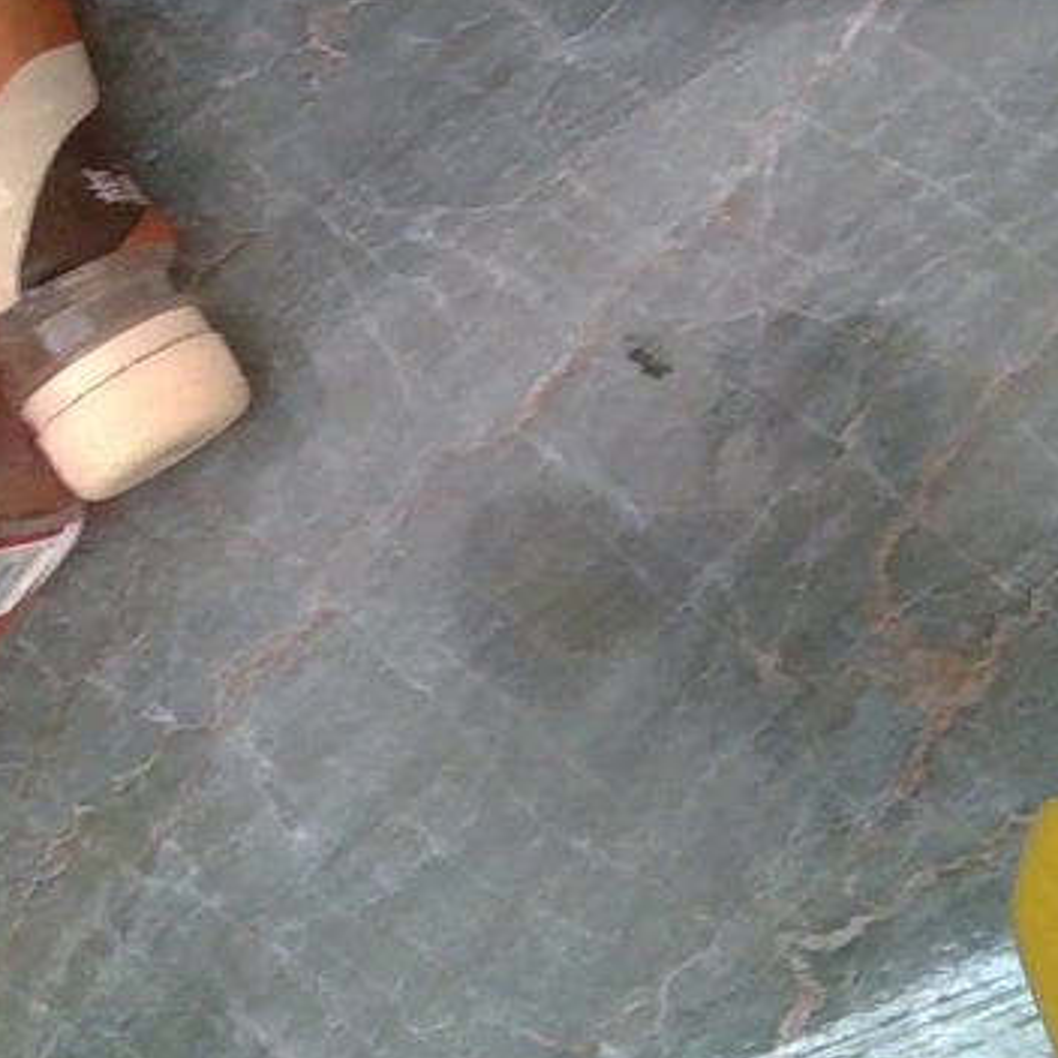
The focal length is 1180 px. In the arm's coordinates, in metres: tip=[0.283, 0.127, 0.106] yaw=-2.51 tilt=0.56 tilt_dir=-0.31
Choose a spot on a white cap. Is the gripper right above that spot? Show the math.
White cap: pixel (154, 389)
Going straight down, the gripper lands at: (641, 630)
Gap right in the picture ≈ -0.067 m
Gap up in the picture ≈ 0.038 m
Picture right, in the arm's axes = (cos(yaw), sin(yaw)) = (cos(-2.51), sin(-2.51)) = (-0.807, -0.590)
Picture up, in the arm's axes = (-sin(yaw), cos(yaw)) = (0.590, -0.807)
Move = gap right · picture right + gap up · picture up = -0.067 · (-0.807, -0.590) + 0.038 · (0.590, -0.807) = (0.076, 0.009) m
Target = tip + move = (0.283, 0.127) + (0.076, 0.009) = (0.359, 0.136) m
Distance to move = √(0.076² + 0.009²) = 0.077 m
Lined up (within 0.02 m)? 0.077 ≥ 0.02, so no
